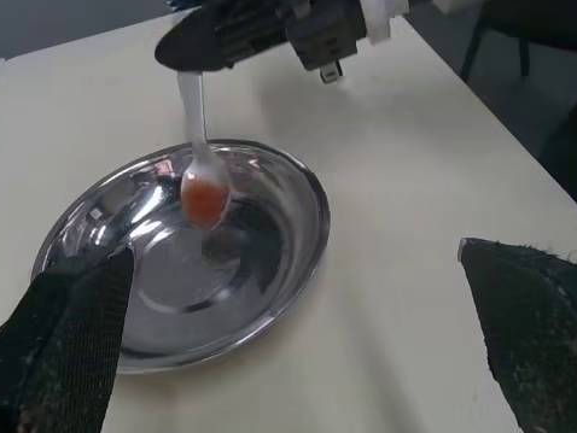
(1) Ranking pixel (44, 347) and the spoon seen at (197, 157) by distance from the camera, which comes out farther?
Solution: spoon seen at (197, 157)
(2) Ranking pixel (211, 21) and pixel (273, 397) by distance from the camera, which comes out farther?
Solution: pixel (211, 21)
(3) Ranking pixel (164, 428) and pixel (208, 314) by distance from the camera, which comes out farther?
Solution: pixel (208, 314)
(4) Q: distance between pixel (140, 305) and the spoon seen at (197, 157), in millimetres?
Solution: 74
(5) Please report the distance between the lens and pixel (350, 299). [millimetres]
Solution: 208
(6) Work out how far pixel (140, 305) is from the camera's viewpoint. [millimetres]
Solution: 215
